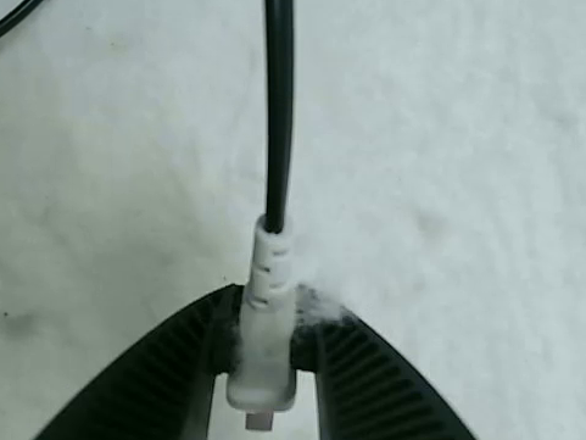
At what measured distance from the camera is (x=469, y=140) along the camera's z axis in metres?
0.166

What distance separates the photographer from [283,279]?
115 mm

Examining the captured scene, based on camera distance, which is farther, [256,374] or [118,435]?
[256,374]

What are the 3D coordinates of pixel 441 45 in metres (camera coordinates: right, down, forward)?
(0.045, -0.053, 0.169)

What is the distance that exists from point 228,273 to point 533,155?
0.098 m

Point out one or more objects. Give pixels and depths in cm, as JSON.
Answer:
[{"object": "plug", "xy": [262, 349], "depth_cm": 12.1}]

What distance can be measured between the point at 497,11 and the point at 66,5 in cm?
13.3

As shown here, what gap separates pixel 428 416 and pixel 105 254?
0.362 feet

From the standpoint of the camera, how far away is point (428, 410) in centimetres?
9.3

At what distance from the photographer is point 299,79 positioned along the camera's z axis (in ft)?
0.554

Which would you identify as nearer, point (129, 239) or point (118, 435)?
point (118, 435)

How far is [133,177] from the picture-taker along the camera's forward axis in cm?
16.7

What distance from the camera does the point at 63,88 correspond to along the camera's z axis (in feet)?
0.559

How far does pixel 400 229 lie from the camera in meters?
0.164

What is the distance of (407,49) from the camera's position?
0.169m

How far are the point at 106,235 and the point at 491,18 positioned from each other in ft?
0.439

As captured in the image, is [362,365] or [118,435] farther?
[362,365]

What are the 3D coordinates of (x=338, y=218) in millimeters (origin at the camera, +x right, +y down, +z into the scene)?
(14, 0, 165)
